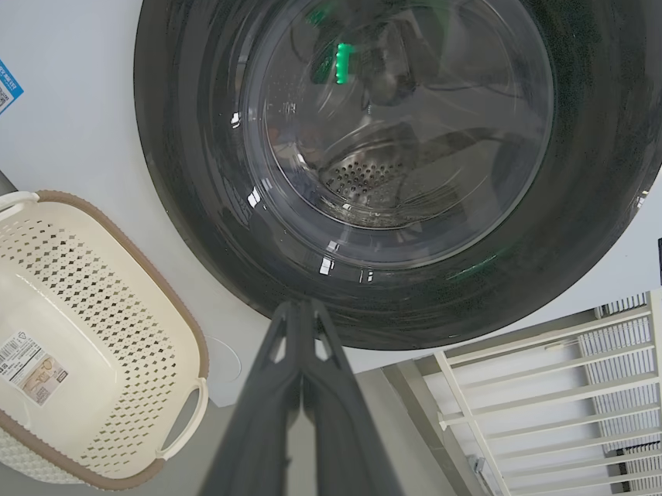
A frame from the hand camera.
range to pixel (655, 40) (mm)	289
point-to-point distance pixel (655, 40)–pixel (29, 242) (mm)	634
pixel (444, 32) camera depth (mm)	354
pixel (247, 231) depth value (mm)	411
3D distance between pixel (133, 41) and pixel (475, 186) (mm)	375
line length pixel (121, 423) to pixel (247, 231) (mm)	295
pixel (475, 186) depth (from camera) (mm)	413
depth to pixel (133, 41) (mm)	348
